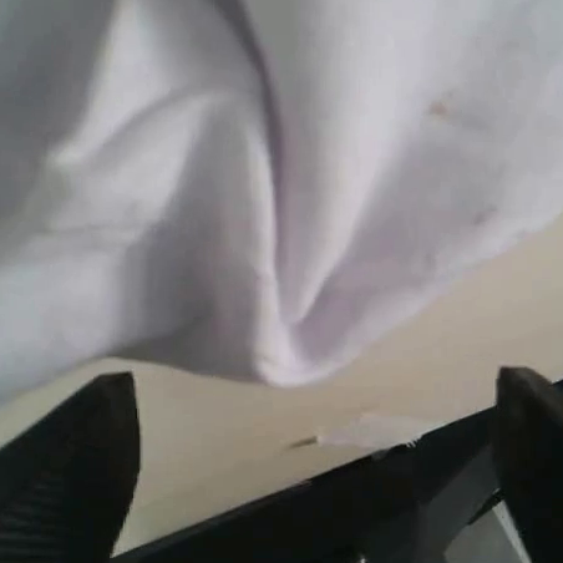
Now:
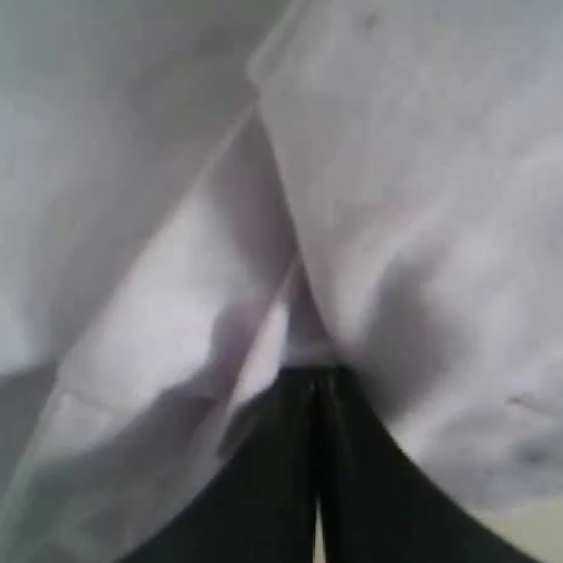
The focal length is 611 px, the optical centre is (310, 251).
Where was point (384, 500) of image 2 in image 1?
on the gripper
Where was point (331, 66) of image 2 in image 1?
out of view
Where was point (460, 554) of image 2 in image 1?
on the gripper
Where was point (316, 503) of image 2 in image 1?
on the gripper
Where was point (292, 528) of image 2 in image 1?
on the gripper
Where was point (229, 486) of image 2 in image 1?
on the gripper
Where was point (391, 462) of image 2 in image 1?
on the gripper
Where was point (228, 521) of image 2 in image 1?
on the gripper
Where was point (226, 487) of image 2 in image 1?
on the gripper
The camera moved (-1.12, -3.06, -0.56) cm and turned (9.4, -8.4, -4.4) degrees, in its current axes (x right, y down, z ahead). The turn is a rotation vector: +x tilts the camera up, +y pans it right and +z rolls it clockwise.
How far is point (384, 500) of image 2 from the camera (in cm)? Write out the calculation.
Match in image 1: it moves with the camera, so can't triangulate
Depth ~ 7.3 cm
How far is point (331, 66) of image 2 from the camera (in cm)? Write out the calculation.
Match in image 1: out of view, so can't triangulate
Depth ~ 9.7 cm
